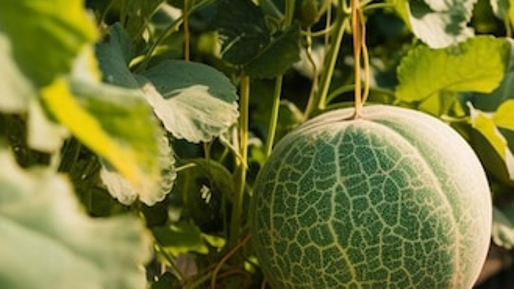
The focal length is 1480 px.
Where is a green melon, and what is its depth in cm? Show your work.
Pixel: (371, 221)
Edge pixels: (252, 236), (489, 205)
Apparent size = sqrt((489 - 252)**2 + (236 - 205)**2) = 239 px
Actual size ~ 15.1 cm
Distance = focal length * actual size / apparent size = 1480 * 15.1 / 239 = 93.5 cm
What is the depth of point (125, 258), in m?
0.63
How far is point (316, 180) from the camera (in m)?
0.93
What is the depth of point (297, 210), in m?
0.93
